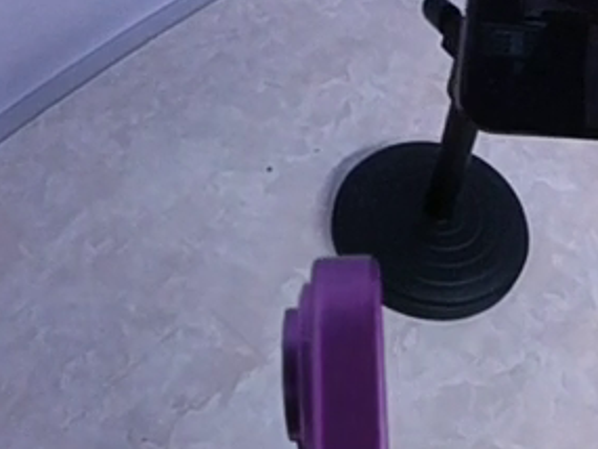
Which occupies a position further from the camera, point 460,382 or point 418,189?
point 418,189

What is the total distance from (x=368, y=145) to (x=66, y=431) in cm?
24.1

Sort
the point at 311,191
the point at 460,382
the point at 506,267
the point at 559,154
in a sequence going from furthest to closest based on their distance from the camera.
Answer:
the point at 559,154, the point at 311,191, the point at 506,267, the point at 460,382

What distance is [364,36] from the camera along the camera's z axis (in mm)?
507

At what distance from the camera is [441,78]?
0.489 m

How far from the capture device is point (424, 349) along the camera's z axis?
0.379 metres

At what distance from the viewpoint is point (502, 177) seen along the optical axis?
0.425 m

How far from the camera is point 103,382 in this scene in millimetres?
358

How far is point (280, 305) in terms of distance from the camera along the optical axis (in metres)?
0.388

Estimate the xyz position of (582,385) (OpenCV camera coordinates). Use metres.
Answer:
(0.153, 0.085, 0.373)

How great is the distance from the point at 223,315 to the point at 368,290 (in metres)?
0.310

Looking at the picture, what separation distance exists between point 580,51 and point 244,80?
0.311 m

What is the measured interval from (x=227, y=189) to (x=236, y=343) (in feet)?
0.315

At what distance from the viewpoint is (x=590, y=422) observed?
0.361 metres

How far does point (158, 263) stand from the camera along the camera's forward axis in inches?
15.62

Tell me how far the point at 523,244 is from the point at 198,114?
0.211m

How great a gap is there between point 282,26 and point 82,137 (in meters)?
0.159

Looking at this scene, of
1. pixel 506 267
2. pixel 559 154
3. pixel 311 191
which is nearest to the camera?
pixel 506 267

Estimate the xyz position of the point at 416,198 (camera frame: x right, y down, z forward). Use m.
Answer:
(0.065, -0.015, 0.410)

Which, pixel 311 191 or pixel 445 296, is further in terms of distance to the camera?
pixel 311 191

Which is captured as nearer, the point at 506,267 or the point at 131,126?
the point at 506,267

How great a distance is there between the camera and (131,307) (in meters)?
0.382

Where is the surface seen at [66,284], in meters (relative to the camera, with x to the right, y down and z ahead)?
(-0.126, 0.030, 0.387)
